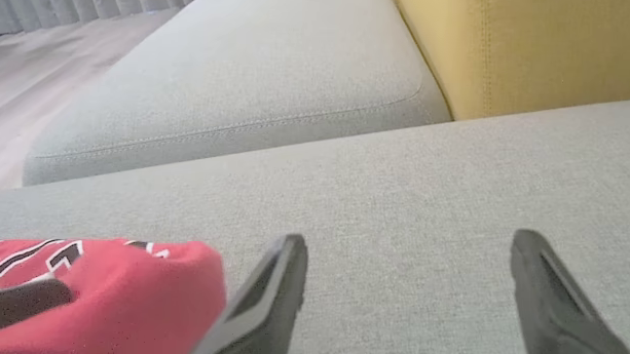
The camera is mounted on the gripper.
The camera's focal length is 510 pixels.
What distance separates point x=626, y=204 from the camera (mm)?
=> Somewhere near 281 millimeters.
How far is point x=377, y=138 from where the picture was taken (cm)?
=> 45.1 centimeters.
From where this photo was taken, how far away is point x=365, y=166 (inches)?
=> I'd estimate 15.4 inches.
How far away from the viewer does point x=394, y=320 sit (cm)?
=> Estimated at 24.0 centimeters.
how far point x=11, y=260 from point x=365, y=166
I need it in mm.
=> Around 227 millimeters, point to point.
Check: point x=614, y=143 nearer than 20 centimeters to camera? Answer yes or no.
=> no
